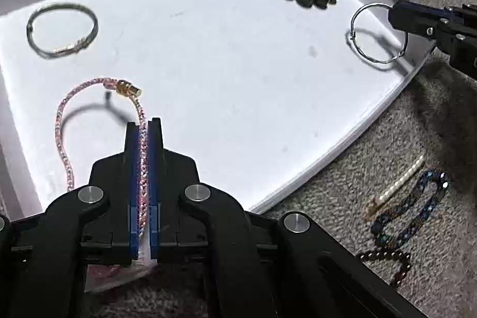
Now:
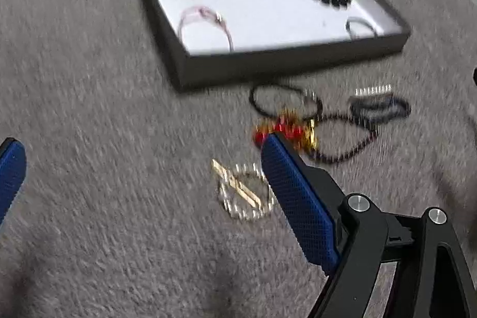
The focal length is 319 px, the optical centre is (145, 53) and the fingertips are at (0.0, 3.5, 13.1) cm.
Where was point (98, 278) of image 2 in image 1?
out of view
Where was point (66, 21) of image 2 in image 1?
out of view
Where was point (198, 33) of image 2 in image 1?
[87, 143]
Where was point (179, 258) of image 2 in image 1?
out of view
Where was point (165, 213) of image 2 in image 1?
out of view
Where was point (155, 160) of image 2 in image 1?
out of view
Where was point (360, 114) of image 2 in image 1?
[384, 235]
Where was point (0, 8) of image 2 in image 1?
out of view
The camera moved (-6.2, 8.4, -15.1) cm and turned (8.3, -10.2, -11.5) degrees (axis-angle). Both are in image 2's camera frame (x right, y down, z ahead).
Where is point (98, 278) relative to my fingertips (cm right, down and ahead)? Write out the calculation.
In image 1: out of view, so can't triangulate
Depth ≈ 13.9 cm
Right of the camera ≈ -2.5 cm
Down from the camera ≈ 12.1 cm
Offset = (right, down, depth) - fingertips = (-2.5, 12.1, 13.9) - (0.0, 3.5, 13.1) = (-2.5, 8.6, 0.8) cm
Between the fingers? no
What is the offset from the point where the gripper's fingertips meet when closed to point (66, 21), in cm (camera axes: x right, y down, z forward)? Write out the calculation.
In image 1: out of view, so can't triangulate
Depth ≈ 31.1 cm
Right of the camera = (x - centre x) · depth / focal length = (66 - 145) · 31.1 / 319 = -7.7 cm
Down from the camera = (y - centre y) · depth / focal length = (21 - 53) · 31.1 / 319 = -3.1 cm
Offset = (right, down, depth) - fingertips = (-7.7, -3.1, 31.1) - (0.0, 3.5, 13.1) = (-7.7, -6.6, 18.0) cm
Between the fingers? no
